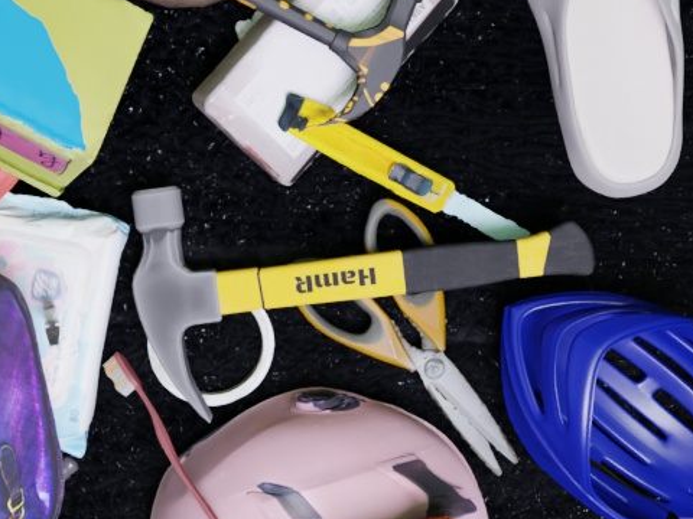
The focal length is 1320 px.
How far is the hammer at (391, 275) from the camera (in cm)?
93.8
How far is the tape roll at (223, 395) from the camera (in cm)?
97.7
